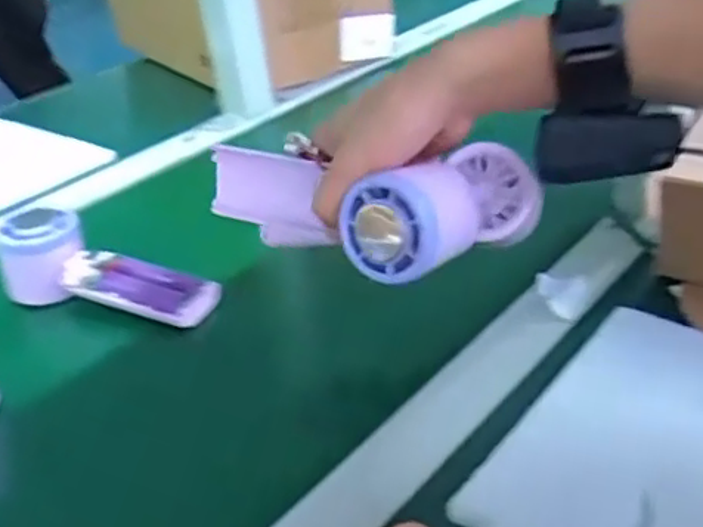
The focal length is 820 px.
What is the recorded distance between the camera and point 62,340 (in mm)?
595

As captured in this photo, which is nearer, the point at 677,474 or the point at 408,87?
the point at 677,474

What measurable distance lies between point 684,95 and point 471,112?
0.107 m

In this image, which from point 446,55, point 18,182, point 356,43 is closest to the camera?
point 446,55

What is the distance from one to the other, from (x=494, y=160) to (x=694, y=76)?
111 mm

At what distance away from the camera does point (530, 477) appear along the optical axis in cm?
39.2

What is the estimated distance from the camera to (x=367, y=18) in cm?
92.0

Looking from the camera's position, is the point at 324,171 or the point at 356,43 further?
the point at 356,43

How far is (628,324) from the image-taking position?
1.522 ft

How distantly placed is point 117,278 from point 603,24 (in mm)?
353

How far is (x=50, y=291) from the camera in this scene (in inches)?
23.29

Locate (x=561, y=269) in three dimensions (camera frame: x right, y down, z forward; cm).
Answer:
(13.9, 0.4, 54.5)

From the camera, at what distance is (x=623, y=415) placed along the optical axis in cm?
41.3

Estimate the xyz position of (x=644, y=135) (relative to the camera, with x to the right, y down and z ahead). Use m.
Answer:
(0.146, -0.064, 0.403)

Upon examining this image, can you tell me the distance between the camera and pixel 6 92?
7.384ft

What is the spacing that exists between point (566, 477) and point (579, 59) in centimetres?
19.9

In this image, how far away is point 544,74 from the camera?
42.1 cm

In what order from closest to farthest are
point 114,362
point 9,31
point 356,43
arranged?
1. point 114,362
2. point 356,43
3. point 9,31

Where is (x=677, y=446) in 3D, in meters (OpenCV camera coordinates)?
(0.153, 0.086, 0.393)

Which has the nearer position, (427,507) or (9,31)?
(427,507)

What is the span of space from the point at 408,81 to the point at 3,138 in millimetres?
588

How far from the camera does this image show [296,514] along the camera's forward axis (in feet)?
1.325
